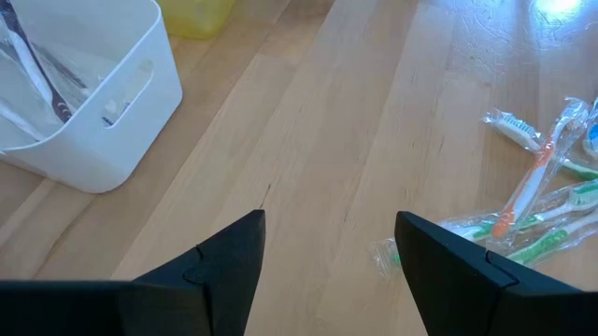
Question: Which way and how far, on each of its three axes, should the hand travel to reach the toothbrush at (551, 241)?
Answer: 7.1 inches to the right, then 2.8 inches down, then 3.9 inches forward.

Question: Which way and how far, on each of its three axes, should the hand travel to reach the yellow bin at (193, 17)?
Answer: 4.7 inches to the left, then 3.8 inches up, then 9.4 inches forward.

